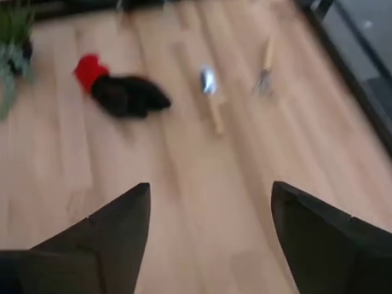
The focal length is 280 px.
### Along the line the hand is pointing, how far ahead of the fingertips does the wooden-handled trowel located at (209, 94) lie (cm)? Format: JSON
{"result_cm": 44.0}

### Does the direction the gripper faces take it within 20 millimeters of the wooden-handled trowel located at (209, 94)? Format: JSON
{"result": false}

